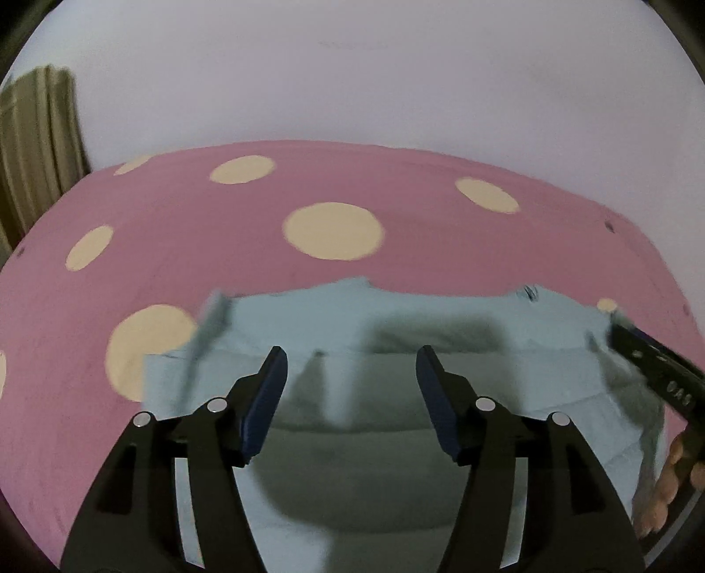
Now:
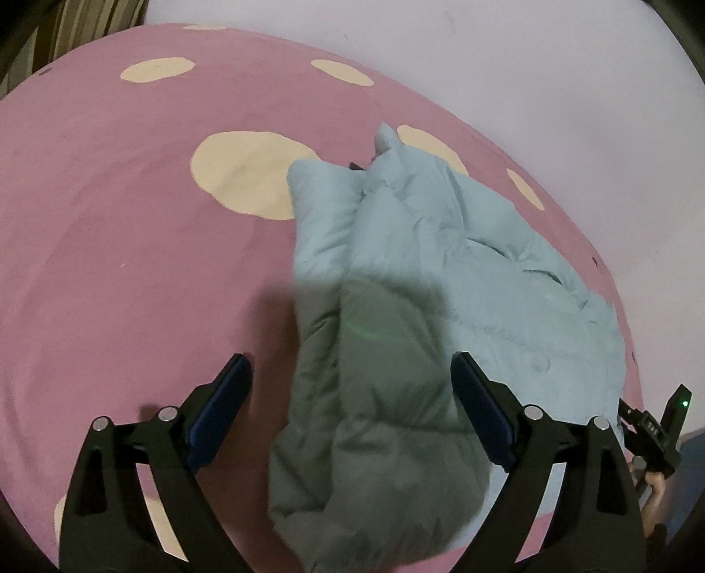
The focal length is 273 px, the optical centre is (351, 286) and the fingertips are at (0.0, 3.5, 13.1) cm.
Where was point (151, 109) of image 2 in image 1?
[84, 304]
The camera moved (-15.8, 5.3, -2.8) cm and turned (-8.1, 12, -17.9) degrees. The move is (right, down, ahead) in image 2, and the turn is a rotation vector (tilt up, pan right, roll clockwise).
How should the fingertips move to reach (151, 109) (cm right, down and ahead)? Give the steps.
Same point in image 1: (84, 304)
Lens distortion: too large to triangulate
Depth ~ 15.5 cm
Right of the camera ~ -18.2 cm
Down from the camera ~ -16.0 cm
From the fingertips = (right, down, depth) - fingertips = (-18.2, -16.0, 15.5) - (0.0, 3.5, 13.1) = (-18.2, -19.5, 2.4) cm
Would closing now pinch that exact spot? no
